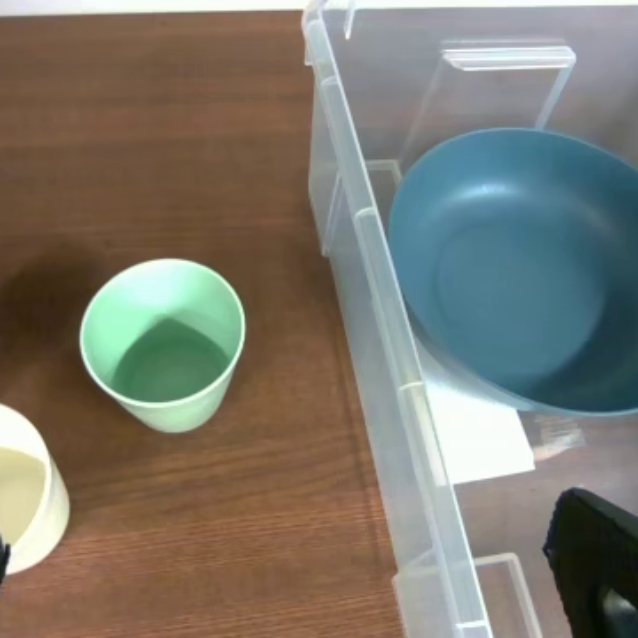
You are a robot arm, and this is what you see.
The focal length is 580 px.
Could the gripper sweep through the whole right half of the photo and hit the green cup? no
If a rail moved the gripper sideways until it reached the green cup, would it carry the gripper right or left in the camera image? left
